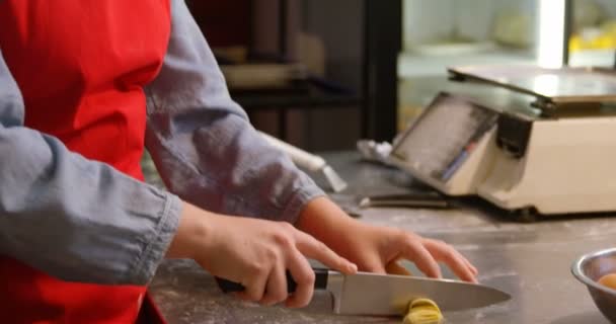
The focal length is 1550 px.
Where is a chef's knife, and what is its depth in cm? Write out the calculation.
Pixel: (391, 292)
Endpoints: (219, 284), (509, 298)
Size in the image = √((509 − 219)² + (298 − 284)²) = 290 px
Real size ≈ 32.1 cm
Depth = focal length × real size / size in the image = 1550 × 32.1 / 290 = 171.6 cm
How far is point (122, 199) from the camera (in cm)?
149.4
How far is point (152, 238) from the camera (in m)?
1.50
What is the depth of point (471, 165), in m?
2.23
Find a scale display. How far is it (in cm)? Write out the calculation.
Pixel: (444, 136)
Endpoints: (406, 163), (483, 106)
Size in the image = √((483 − 406)² + (163 − 106)²) = 96 px
Real size ≈ 14.5 cm
Depth = focal length × real size / size in the image = 1550 × 14.5 / 96 = 234.1 cm
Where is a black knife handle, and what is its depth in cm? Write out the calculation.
Pixel: (290, 282)
Endpoints: (218, 286), (326, 279)
Size in the image = √((326 − 218)² + (286 − 279)²) = 108 px
Real size ≈ 11.8 cm
Depth = focal length × real size / size in the image = 1550 × 11.8 / 108 = 169.4 cm
